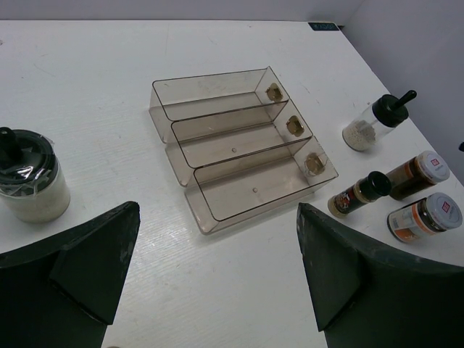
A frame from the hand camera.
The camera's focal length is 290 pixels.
how wide the small jar at <436, 214> is in centimeters? Answer in JSON. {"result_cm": 6.2}
How long is the little jar at <380, 117> please in centimeters? Answer in JSON. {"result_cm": 11.1}
Depth reading at the little jar at <380, 117> in centimeters? Answer in JSON. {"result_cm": 52.2}
Ignore everything else; how wide is the little jar at <380, 117> in centimeters? Answer in JSON. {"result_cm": 6.1}
distance camera the small jar at <436, 214>
Use centimeters. Answer in JSON. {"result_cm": 44.9}
